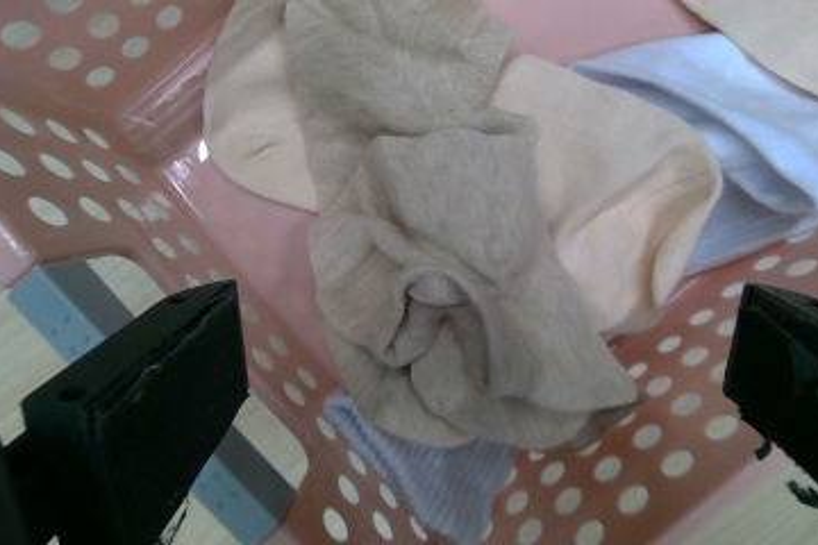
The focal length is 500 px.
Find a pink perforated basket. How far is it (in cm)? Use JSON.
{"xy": [92, 180], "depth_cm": 14.4}
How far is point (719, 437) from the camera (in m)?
0.129
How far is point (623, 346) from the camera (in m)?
0.188
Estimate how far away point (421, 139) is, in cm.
15.0
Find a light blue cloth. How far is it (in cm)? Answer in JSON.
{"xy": [803, 148], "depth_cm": 15.5}
